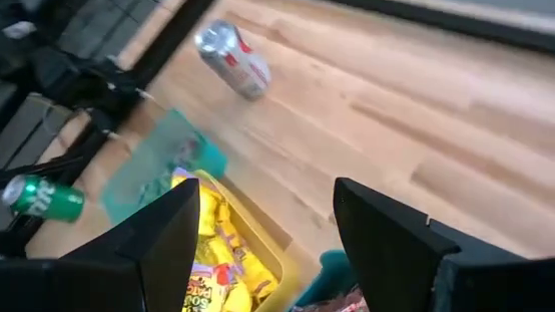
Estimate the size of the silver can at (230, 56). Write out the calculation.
Physical span ≈ 13.1 cm
Edges: (206, 28), (262, 93)
Span in the image = √((262 - 206)² + (93 - 28)²) = 86 px
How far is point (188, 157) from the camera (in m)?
0.53
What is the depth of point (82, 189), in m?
0.66
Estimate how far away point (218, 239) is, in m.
0.43
